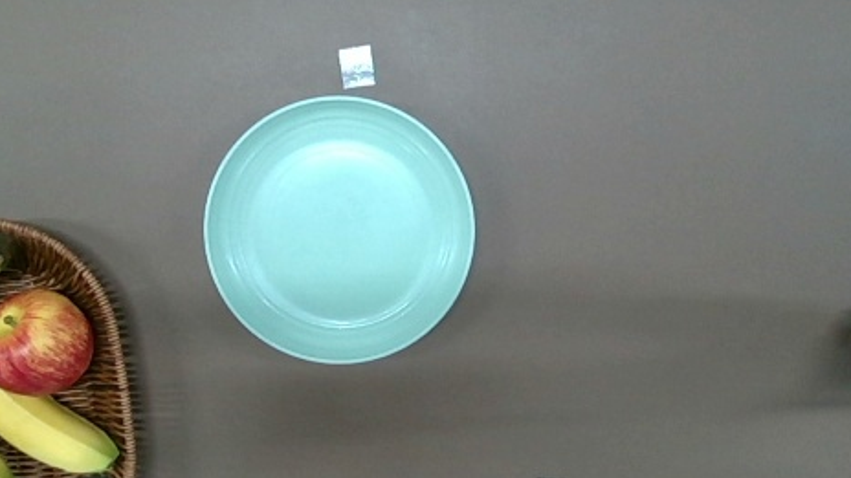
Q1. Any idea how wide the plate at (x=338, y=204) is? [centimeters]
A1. 19.9 centimetres

